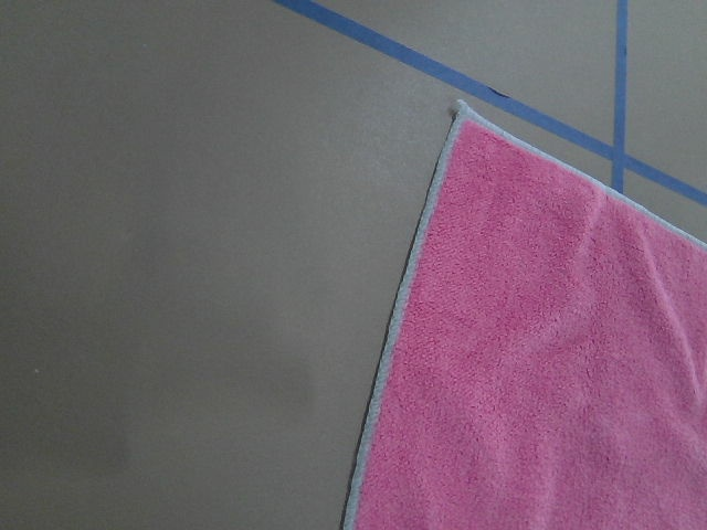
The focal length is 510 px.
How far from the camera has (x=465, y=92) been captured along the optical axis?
0.289 m

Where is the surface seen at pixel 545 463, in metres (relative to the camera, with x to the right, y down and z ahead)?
(0.096, 0.098, 0.257)

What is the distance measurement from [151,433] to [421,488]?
0.119m

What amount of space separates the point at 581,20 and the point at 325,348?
28.1cm

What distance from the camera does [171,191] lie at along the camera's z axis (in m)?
0.216

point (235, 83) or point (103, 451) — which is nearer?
point (103, 451)

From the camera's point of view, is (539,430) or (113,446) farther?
(539,430)

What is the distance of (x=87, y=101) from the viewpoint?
20.9 cm

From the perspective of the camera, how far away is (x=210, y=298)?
21.5 cm

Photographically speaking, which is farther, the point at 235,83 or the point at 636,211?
the point at 636,211

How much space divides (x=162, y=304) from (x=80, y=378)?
0.131 feet

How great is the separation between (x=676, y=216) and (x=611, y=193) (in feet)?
0.211

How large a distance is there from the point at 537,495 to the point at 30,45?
0.986 ft

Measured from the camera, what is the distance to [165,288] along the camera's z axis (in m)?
0.208

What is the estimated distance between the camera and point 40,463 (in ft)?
0.596

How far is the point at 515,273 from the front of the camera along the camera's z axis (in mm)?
276

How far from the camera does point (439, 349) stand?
0.818 ft

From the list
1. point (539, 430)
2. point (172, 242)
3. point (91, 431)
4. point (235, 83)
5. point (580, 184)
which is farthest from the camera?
point (580, 184)

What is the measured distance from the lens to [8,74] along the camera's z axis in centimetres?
19.9

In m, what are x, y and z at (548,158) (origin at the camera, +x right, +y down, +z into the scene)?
(0.115, -0.064, 0.301)

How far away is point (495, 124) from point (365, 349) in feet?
0.501

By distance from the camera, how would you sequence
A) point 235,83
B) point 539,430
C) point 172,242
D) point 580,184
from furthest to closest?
1. point 580,184
2. point 539,430
3. point 235,83
4. point 172,242

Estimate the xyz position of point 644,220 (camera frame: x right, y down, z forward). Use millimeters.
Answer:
(184, -30, 323)
